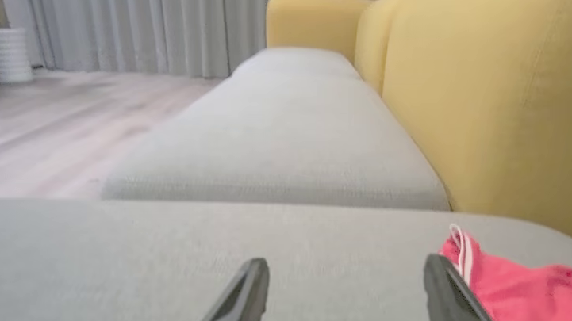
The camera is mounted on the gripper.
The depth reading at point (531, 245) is 0.4 m.
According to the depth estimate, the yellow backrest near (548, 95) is 0.5 m from the camera.
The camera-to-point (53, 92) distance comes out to 3.0 m.
